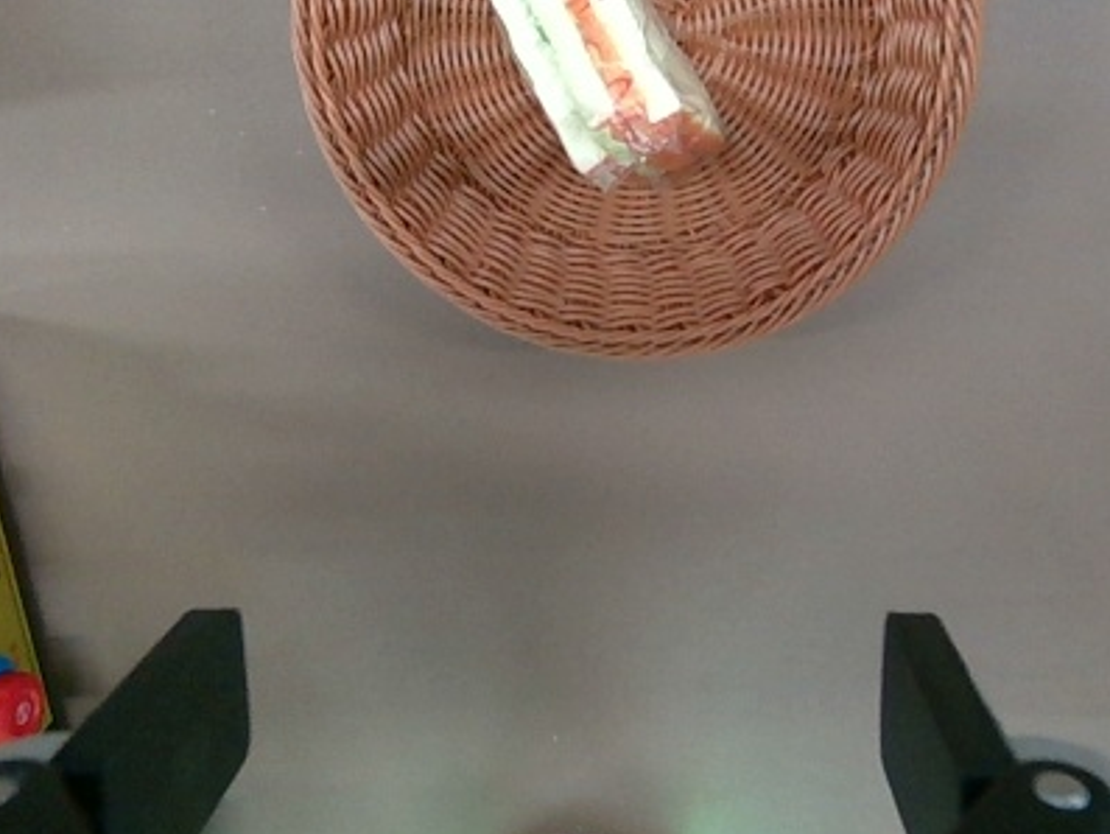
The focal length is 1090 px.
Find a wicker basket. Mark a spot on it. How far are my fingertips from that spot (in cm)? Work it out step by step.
Where the fingertips would meet: pixel (573, 628), depth ≈ 16.3 cm
Wicker basket: pixel (840, 197), depth ≈ 50.6 cm
Forward = object depth - fingertip depth = 50.6 - 16.3 = 34.3 cm
Right of the fingertips ≈ 9.9 cm
Down from the fingertips ≈ -9.1 cm
Distance = √(forward² + right² + down²) = √(34.3² + 9.9² + (-9.1)²) = 36.8 cm
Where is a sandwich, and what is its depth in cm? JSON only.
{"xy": [591, 23], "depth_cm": 41.4}
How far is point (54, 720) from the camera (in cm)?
65.3
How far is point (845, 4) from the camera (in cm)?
49.4
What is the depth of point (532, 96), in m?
0.506
